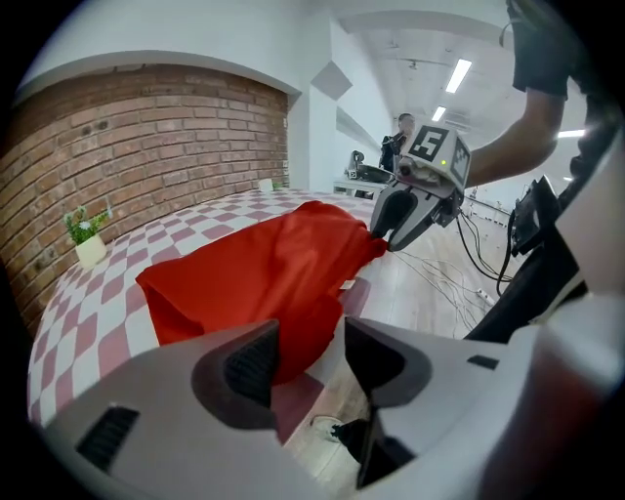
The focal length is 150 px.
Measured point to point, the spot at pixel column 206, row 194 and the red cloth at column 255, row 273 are 722 millimeters apart.
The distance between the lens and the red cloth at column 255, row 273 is 170 millimeters.
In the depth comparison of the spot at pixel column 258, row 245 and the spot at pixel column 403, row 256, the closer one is the spot at pixel column 258, row 245.
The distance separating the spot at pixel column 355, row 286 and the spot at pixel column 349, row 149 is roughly 2343 millimeters.
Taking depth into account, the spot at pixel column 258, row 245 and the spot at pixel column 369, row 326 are 186 millimeters apart.
